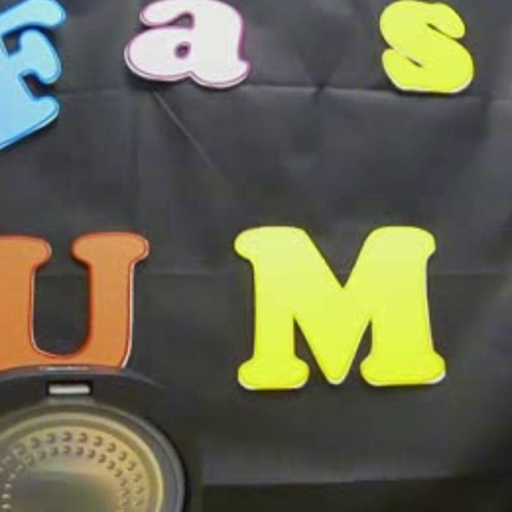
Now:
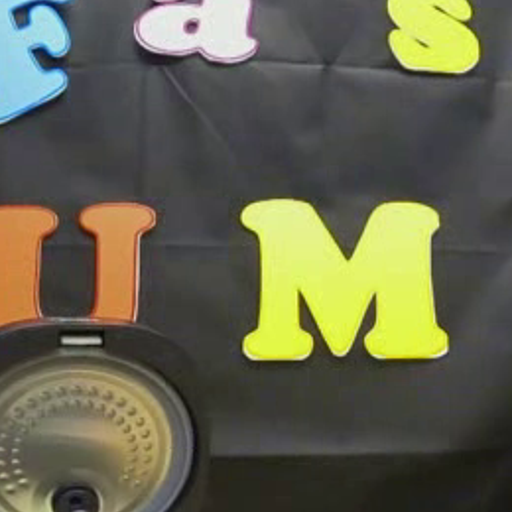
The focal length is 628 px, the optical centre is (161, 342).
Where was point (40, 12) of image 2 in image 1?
[30, 37]
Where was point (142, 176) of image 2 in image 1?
[135, 204]
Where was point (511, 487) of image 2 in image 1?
[509, 511]
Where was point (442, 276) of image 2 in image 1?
[438, 301]
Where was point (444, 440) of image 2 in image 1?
[442, 465]
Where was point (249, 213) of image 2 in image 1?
[242, 241]
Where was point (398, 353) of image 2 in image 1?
[396, 379]
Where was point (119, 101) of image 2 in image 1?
[110, 127]
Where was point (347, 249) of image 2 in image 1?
[342, 275]
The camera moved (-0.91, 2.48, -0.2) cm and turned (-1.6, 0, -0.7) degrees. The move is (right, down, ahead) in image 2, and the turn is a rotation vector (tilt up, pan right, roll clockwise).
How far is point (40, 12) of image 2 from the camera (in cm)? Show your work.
Match in image 1: (30, 37)
Lens distortion: too large to triangulate
Depth by eye ~ 101.1 cm
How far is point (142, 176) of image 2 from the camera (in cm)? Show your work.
Match in image 1: (135, 204)
Lens distortion: too large to triangulate
Depth by eye ~ 98.7 cm
